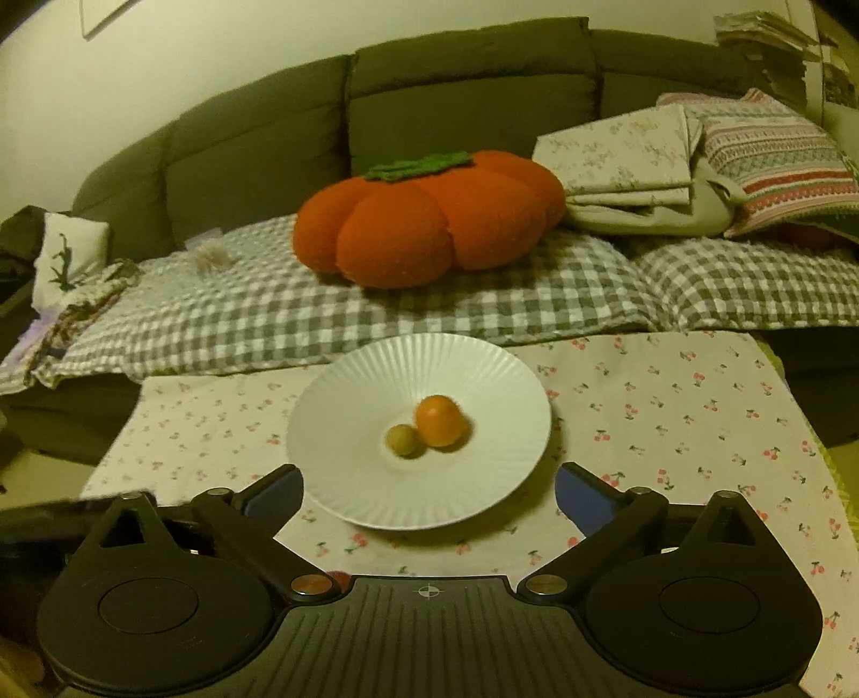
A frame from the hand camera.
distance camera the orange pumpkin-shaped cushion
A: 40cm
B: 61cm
A: 40cm
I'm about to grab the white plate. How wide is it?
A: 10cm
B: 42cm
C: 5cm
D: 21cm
D: 21cm
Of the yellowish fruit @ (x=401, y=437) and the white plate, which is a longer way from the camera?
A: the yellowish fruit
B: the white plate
B: the white plate
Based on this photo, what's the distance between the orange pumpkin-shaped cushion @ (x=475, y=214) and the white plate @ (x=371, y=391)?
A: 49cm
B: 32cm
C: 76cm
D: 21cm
D: 21cm
